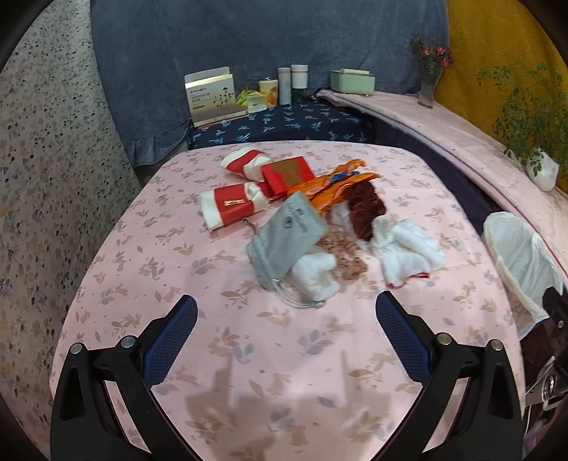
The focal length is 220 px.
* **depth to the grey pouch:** 22.1 cm
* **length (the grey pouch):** 10.1 cm
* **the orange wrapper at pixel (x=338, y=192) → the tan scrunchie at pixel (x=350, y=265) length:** 8.3 cm
